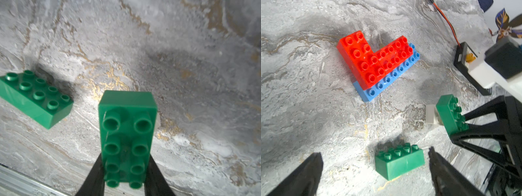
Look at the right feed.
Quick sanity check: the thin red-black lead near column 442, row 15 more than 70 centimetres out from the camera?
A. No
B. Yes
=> A
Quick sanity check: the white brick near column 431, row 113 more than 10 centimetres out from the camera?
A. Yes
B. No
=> A
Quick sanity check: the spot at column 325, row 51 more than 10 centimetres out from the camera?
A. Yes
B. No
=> A
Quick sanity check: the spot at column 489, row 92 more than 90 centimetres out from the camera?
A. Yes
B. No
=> B
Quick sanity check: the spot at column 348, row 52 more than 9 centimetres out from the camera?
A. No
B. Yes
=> B
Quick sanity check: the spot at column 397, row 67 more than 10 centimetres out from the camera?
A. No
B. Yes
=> B
